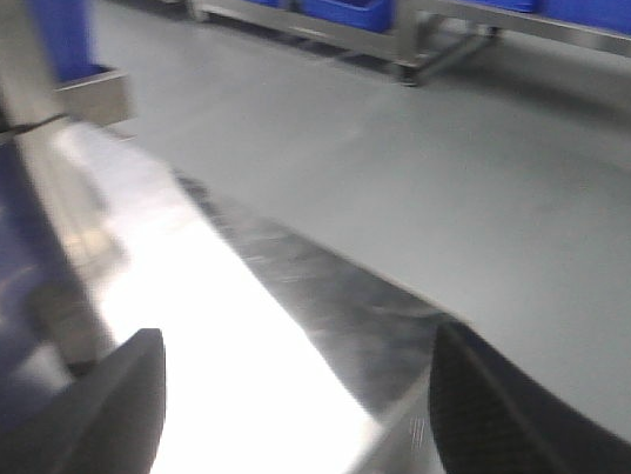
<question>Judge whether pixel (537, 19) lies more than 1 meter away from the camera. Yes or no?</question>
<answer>yes</answer>
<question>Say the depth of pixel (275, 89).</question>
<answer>2.42 meters</answer>
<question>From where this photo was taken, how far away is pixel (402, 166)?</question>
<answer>1.94 meters</answer>
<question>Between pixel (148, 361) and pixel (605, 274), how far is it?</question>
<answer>1.61 meters</answer>
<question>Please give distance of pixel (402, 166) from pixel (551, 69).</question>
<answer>0.99 meters</answer>
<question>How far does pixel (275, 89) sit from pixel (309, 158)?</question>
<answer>0.56 meters</answer>
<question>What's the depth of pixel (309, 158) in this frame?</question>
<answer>2.00 meters</answer>
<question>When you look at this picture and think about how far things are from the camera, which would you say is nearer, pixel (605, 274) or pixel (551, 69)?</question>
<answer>pixel (605, 274)</answer>
